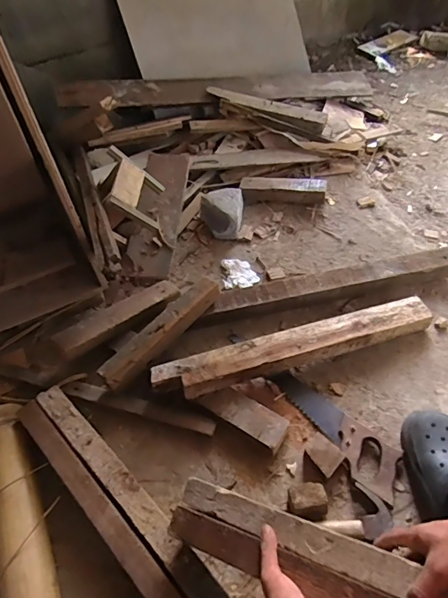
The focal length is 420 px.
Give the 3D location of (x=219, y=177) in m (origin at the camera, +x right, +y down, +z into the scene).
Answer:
(-0.014, -0.357, 1.236)

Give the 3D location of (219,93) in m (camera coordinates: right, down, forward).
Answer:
(-0.013, -0.651, 1.337)

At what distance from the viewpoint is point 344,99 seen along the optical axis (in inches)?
57.50

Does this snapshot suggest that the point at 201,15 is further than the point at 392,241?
Yes

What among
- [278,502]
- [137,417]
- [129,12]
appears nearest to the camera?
[278,502]

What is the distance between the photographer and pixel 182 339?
0.917 meters

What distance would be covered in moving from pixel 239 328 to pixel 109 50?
1.089 m

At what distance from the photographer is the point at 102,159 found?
1.263m

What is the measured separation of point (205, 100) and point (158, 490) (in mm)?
1148

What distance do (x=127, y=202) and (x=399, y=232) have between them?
2.282 ft

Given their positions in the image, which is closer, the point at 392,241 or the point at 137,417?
the point at 137,417

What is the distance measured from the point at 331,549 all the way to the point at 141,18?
1.522 meters

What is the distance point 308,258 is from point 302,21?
1101mm

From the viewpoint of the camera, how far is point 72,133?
126.2 cm

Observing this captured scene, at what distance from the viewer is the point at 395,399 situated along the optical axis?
2.690ft

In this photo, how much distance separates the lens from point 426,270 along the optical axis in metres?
0.939

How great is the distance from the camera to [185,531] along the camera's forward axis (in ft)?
1.897

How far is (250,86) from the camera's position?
1347 mm

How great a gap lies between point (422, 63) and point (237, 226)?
3.972 ft

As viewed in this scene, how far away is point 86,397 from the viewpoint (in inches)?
32.74

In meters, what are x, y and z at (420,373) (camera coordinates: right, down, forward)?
(0.397, 0.150, 0.852)

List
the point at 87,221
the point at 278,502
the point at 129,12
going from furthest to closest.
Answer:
the point at 129,12 → the point at 87,221 → the point at 278,502
